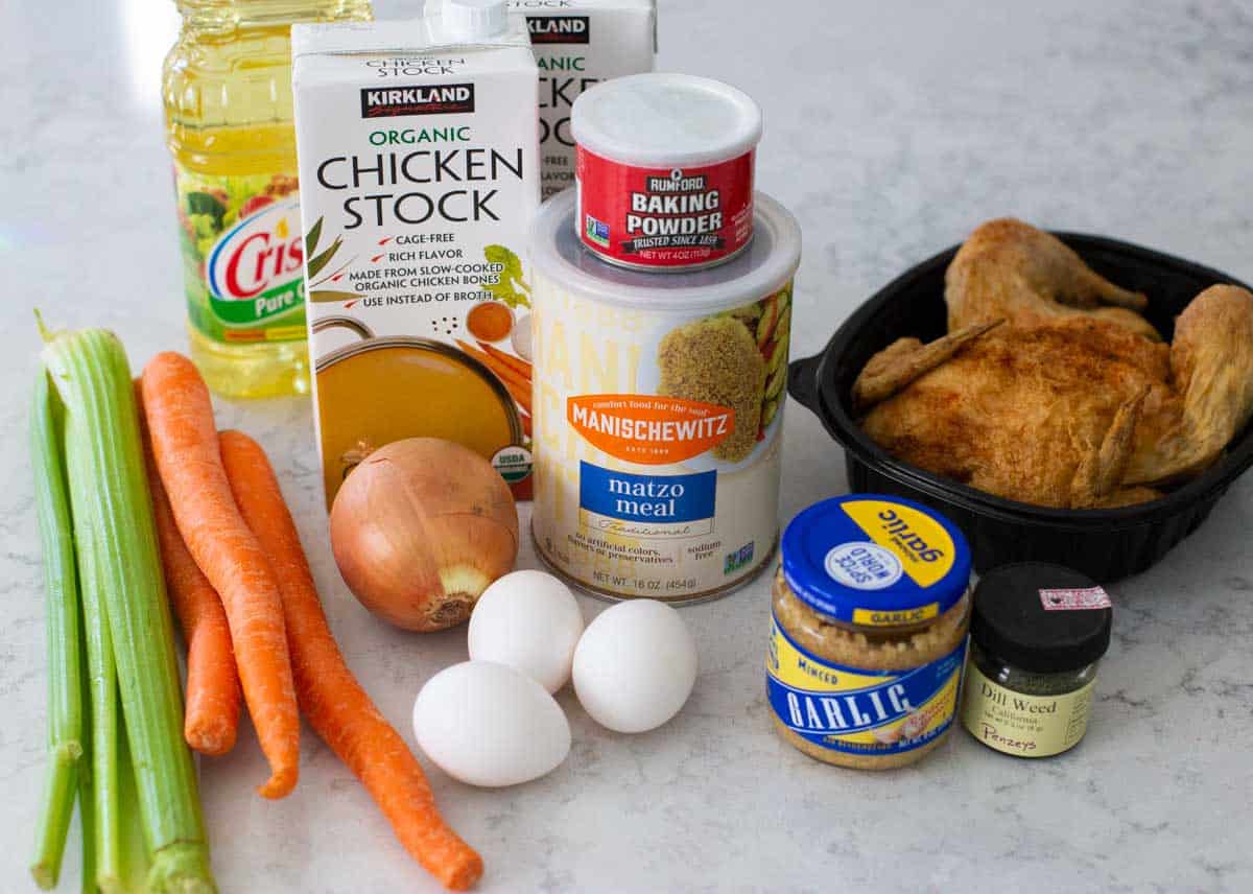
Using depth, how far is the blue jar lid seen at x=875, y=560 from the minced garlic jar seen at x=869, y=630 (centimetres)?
Around 2.6cm
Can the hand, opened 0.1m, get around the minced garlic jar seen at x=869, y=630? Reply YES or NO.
YES
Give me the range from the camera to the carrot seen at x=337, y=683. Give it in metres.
Around 0.951m
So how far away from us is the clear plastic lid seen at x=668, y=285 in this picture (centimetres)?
Around 94.6cm
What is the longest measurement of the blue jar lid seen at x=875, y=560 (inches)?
Around 2.6in
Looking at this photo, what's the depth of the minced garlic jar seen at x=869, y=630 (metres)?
Around 0.900m
